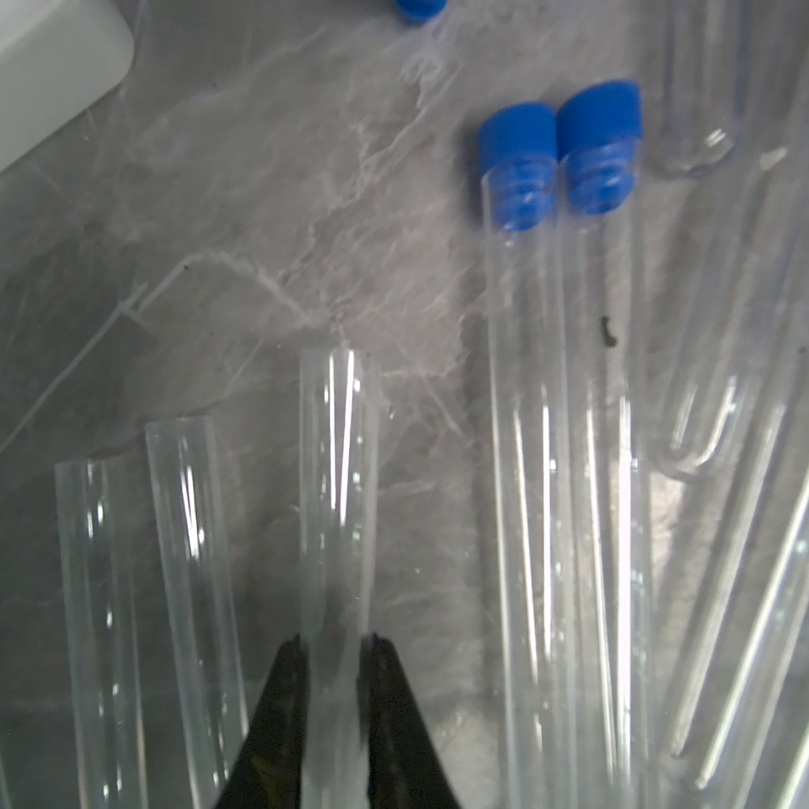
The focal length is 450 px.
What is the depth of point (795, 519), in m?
0.10
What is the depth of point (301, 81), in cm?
11.0
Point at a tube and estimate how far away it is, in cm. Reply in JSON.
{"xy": [180, 442], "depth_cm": 11.5}
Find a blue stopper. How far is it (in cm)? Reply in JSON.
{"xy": [598, 119], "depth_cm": 9.0}
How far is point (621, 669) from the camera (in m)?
0.10
